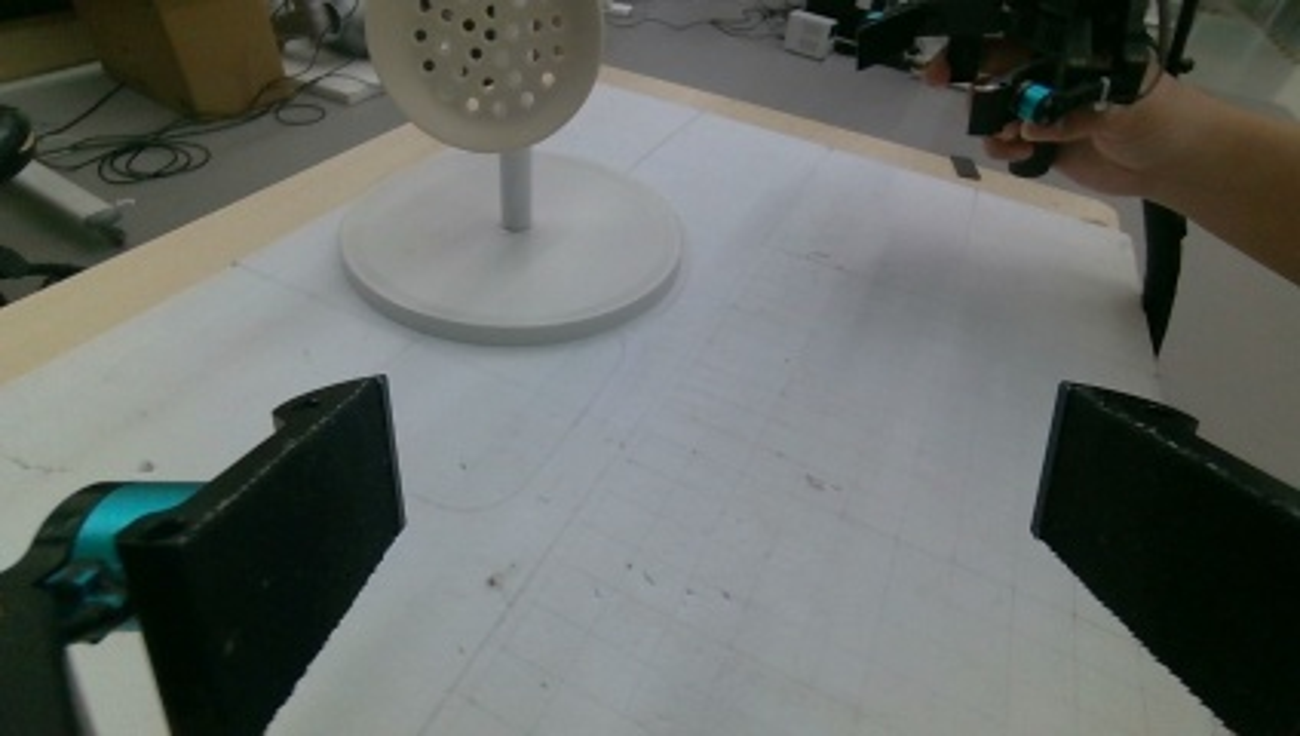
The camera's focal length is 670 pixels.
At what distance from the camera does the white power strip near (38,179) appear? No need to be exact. approximately 144 cm
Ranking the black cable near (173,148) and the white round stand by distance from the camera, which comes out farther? the black cable
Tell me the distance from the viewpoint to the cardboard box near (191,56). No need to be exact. approximately 180 cm
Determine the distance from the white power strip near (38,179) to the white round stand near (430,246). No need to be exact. approximately 163 cm
